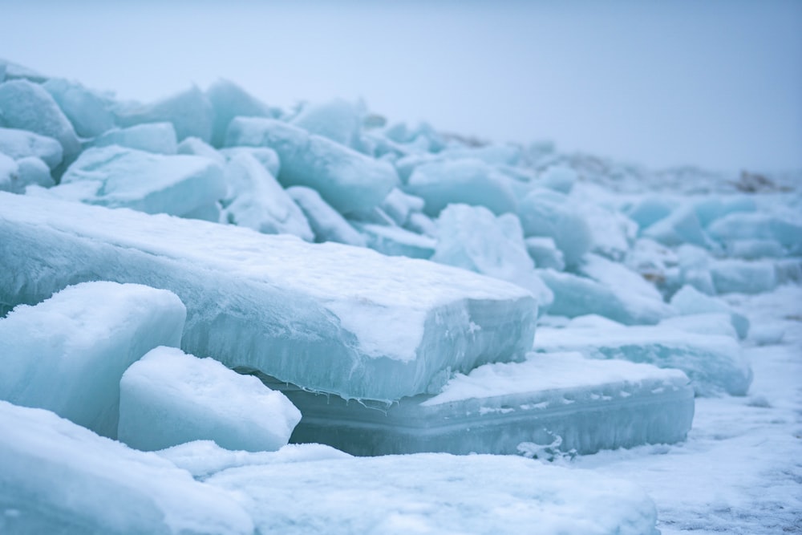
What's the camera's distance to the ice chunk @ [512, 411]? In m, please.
3.08 m
